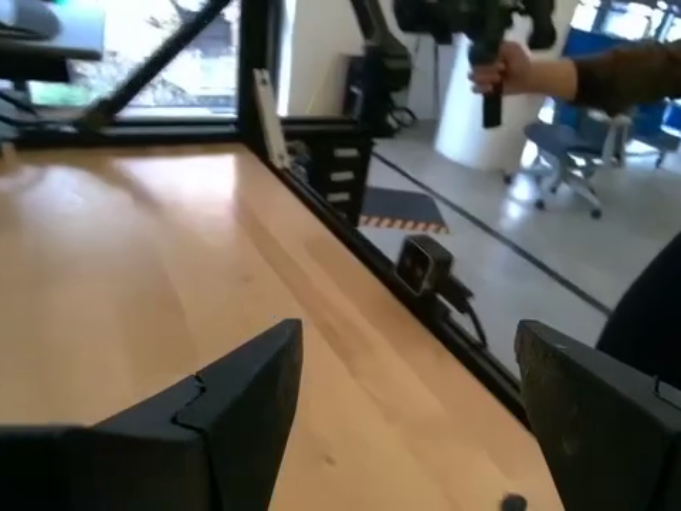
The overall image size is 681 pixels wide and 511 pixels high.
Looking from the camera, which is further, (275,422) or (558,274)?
(558,274)

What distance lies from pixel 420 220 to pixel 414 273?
1.998 meters

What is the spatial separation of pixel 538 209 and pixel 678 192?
1.722 m

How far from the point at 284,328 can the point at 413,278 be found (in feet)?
1.125

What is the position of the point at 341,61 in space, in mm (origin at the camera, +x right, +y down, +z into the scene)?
(10, -1452, 3460)

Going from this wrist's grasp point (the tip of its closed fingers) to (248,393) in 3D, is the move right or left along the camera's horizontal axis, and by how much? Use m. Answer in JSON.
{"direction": "left", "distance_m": 0.031}

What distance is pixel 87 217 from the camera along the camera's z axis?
0.490 metres

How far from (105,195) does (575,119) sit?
133.18 inches

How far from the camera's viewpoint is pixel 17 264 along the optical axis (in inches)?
16.12

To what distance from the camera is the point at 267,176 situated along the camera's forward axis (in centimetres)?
64.8

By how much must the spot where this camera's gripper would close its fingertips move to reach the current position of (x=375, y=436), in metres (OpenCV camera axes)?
(0.006, 0.101, 0.197)

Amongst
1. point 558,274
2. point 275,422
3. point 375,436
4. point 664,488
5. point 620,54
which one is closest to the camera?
point 664,488

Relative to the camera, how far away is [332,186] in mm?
867

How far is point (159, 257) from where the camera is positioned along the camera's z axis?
1.469ft

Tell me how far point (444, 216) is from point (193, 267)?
2.160m

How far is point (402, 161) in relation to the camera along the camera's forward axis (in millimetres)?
3111

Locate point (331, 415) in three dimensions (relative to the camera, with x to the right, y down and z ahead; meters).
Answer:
(-0.006, 0.110, 0.316)

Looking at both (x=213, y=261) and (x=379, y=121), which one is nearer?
(x=213, y=261)

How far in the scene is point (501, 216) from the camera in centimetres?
258.5

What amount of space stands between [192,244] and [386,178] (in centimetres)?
244.0

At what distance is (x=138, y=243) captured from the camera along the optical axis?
0.462 meters

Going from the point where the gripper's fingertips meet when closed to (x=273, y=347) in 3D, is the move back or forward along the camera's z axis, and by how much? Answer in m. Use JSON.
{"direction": "back", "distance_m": 0.020}

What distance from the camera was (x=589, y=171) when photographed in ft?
9.920

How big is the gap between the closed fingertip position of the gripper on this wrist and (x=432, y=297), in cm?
33.7

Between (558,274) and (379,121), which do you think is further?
(558,274)

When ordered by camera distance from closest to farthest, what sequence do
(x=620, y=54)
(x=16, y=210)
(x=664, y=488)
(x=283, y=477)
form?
(x=664, y=488) → (x=283, y=477) → (x=16, y=210) → (x=620, y=54)

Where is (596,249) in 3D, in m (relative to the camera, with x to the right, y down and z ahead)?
(1.393, -0.035, 2.400)
